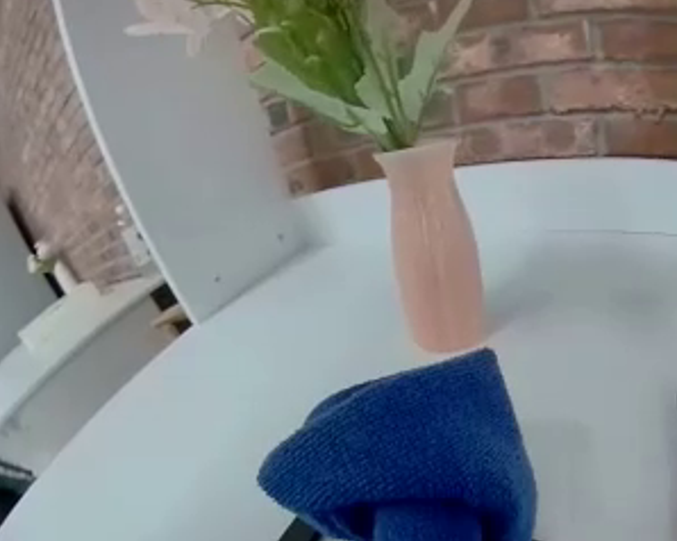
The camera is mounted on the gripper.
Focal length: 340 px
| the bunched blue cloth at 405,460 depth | 7.4 cm |
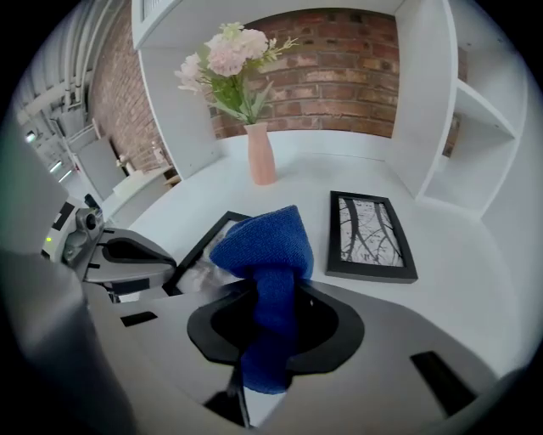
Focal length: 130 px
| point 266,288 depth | 7.9 cm |
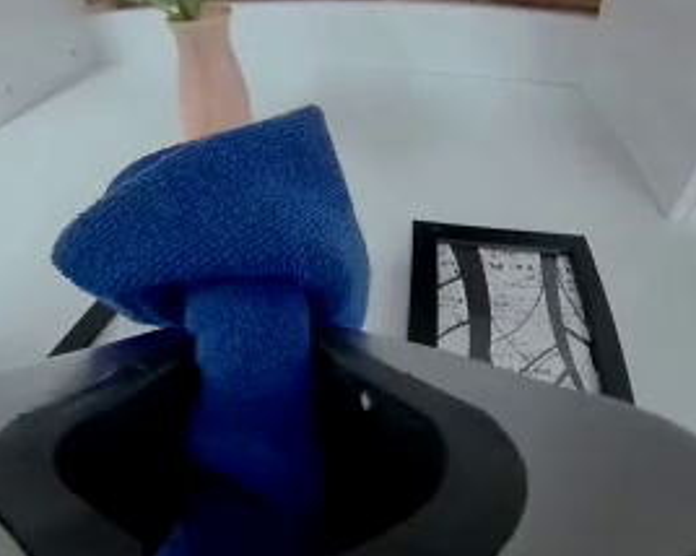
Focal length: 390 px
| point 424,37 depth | 39.0 cm |
